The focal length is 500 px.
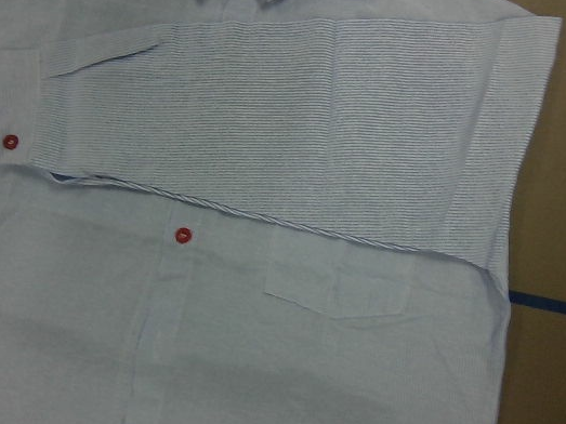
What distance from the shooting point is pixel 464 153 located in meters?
0.406

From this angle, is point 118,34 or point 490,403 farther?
point 118,34

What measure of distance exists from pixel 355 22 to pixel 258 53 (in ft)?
0.291

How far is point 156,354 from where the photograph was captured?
1.296 ft

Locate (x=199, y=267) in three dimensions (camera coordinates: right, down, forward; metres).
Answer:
(-0.066, 0.044, 0.402)

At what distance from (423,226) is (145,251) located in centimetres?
22.4

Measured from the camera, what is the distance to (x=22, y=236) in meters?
0.409

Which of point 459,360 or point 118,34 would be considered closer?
point 459,360

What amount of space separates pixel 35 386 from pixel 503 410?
1.191ft

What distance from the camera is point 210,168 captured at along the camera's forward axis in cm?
41.1

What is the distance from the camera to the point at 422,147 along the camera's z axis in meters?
0.411

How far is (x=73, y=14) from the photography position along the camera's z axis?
43.1 cm

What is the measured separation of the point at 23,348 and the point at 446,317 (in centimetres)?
33.2

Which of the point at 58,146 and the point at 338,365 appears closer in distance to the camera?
the point at 338,365

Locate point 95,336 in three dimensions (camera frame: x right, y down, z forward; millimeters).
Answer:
(-146, 97, 398)

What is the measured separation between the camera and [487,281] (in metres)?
0.398

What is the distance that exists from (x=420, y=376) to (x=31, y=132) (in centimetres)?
37.1

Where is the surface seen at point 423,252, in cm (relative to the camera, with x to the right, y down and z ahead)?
(11.2, 3.2, 39.9)

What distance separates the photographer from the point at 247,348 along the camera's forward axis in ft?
1.289

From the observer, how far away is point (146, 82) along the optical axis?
42.2 cm

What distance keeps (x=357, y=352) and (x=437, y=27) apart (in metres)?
0.280
